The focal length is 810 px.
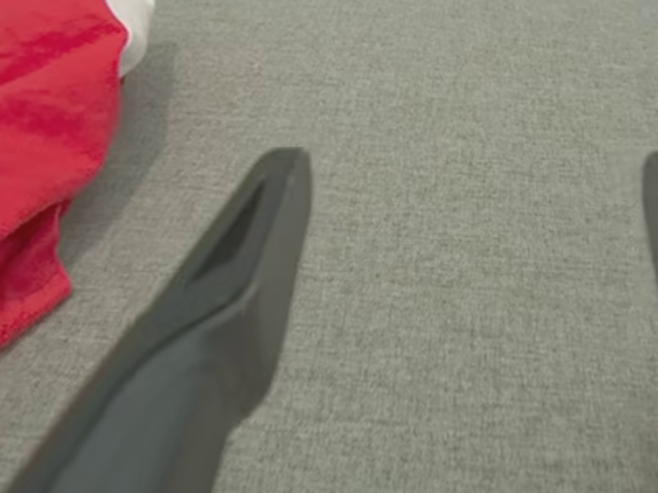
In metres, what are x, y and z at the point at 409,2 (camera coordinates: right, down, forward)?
(0.038, -0.116, 0.369)

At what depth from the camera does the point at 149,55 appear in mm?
335

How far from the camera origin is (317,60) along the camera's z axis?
0.325m

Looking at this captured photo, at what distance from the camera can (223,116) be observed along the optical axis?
0.298 m

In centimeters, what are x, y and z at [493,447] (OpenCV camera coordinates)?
(4.0, 4.8, 19.8)

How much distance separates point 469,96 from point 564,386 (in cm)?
13.3

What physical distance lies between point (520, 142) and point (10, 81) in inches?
6.45

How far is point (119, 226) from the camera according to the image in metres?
0.259

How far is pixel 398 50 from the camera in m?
0.329

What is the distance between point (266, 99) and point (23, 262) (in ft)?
0.356

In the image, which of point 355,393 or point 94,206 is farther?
point 94,206

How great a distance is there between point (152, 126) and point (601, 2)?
0.224m

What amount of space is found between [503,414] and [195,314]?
0.454ft

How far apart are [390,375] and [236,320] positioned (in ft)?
0.445

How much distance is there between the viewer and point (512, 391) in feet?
0.681

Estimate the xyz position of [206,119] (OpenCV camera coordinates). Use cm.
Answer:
(-4.3, -4.7, 29.7)

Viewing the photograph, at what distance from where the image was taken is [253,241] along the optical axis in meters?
0.090

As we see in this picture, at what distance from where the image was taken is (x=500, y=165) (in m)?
0.270

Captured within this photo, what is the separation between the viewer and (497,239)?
245 millimetres
